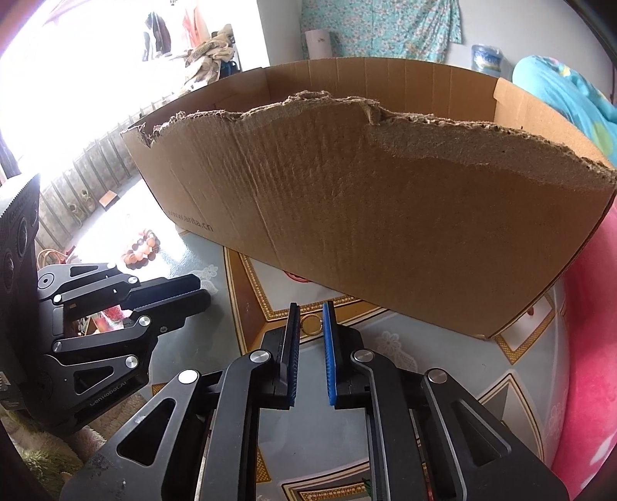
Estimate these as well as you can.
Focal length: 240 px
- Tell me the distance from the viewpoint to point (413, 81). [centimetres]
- 18.8cm.
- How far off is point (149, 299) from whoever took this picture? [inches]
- 4.9in.
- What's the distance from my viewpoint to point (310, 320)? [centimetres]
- 13.3cm.
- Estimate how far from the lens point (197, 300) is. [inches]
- 5.3in.
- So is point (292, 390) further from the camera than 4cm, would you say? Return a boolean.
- True
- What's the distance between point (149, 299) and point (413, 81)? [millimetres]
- 307mm.
